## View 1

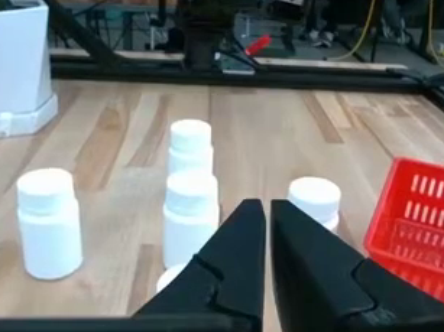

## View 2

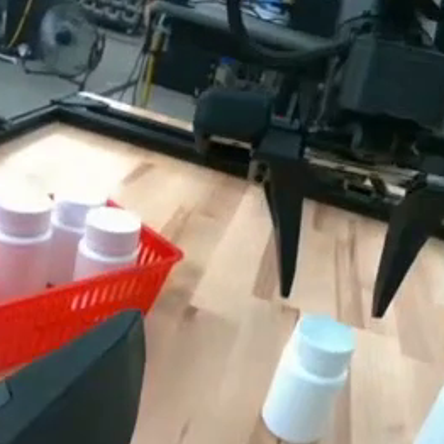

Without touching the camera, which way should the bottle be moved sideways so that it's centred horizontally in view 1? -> right
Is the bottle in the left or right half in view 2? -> right
